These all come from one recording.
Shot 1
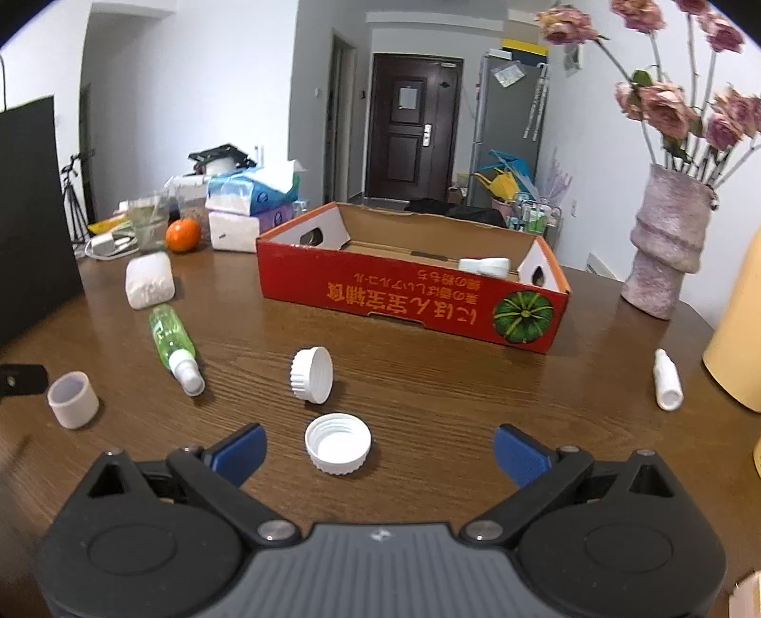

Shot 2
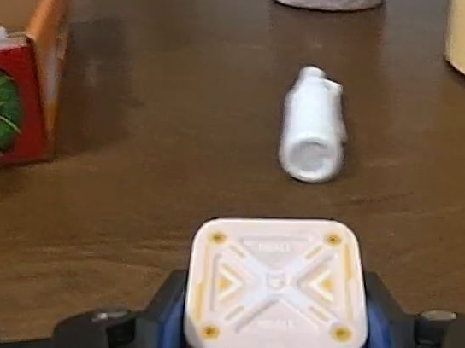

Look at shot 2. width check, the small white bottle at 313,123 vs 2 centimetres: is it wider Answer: yep
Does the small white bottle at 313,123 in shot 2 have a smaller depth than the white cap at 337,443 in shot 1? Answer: nope
